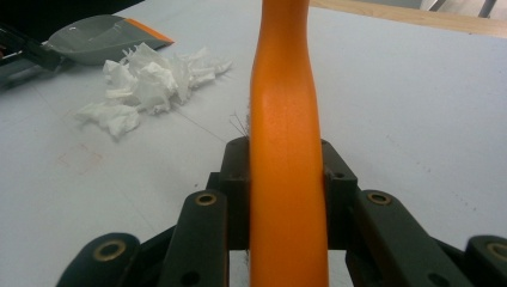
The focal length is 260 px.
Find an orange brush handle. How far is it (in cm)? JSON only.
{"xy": [287, 206], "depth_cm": 7.3}
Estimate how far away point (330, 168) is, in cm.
8.0
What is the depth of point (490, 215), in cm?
16.6
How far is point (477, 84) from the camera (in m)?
0.252
